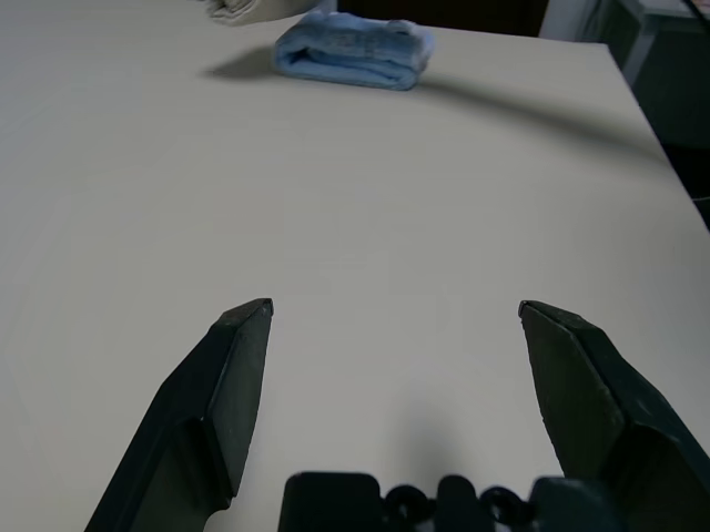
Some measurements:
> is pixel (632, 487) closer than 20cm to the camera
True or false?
True
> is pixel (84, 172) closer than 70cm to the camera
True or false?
True
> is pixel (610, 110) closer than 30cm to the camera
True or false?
False
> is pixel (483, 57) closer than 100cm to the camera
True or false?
True
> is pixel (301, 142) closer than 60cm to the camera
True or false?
True
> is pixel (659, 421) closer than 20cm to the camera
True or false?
True
